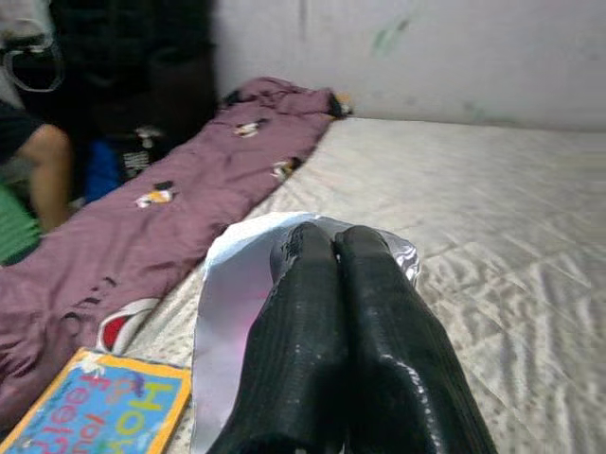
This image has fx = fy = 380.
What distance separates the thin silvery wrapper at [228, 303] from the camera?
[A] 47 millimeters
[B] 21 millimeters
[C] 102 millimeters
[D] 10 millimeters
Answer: C
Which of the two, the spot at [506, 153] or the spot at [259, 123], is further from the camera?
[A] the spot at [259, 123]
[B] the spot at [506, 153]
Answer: A
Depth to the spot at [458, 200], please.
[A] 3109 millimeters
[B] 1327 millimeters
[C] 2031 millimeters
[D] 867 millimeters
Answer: D
